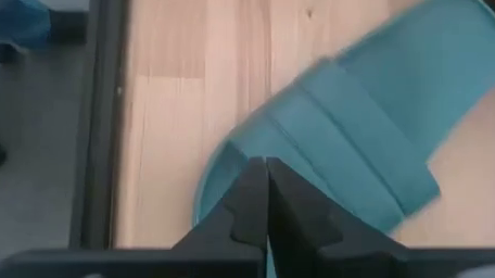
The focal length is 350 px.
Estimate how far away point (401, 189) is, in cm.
17.5
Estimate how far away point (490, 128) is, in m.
0.26
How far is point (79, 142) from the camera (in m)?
0.22
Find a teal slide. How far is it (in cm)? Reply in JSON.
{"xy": [370, 126], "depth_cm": 18.0}
